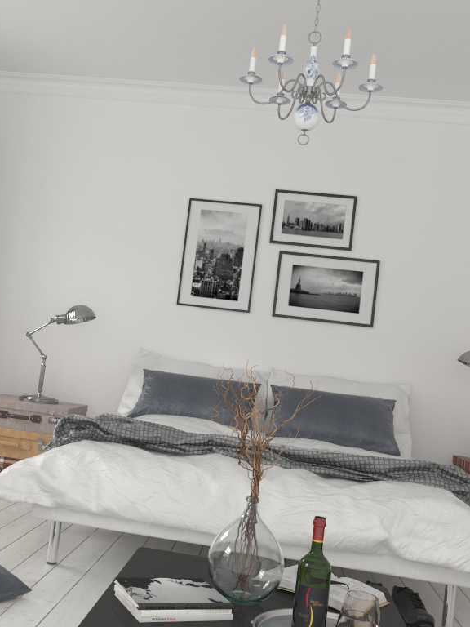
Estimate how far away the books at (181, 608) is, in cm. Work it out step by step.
Edge pixels: (123, 605), (233, 615)
Physical size ≈ 28.8 cm
Size in pixels = √((233 - 123)² + (615 - 605)²) = 110 px
Focal length ≈ 720 px
Distance from the camera = focal length · physical size / size in pixels = 720 · 28.8 / 110 = 188.5 cm
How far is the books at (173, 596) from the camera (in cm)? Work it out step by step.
Edge pixels: (115, 579), (230, 607)
Physical size ≈ 30.9 cm
Size in pixels = √((230 - 115)² + (607 - 579)²) = 118 px
Distance from the camera = focal length · physical size / size in pixels = 720 · 30.9 / 118 = 188.5 cm
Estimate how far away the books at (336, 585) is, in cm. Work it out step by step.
Edge pixels: (281, 576), (388, 604)
Physical size ≈ 33.3 cm
Size in pixels = √((388 - 281)² + (604 - 576)²) = 111 px
Distance from the camera = focal length · physical size / size in pixels = 720 · 33.3 / 111 = 216.0 cm
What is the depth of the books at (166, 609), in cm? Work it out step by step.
Edge pixels: (116, 597), (232, 617)
Physical size ≈ 30.7 cm
Size in pixels = √((232 - 116)² + (617 - 597)²) = 118 px
Distance from the camera = focal length · physical size / size in pixels = 720 · 30.7 / 118 = 187.3 cm
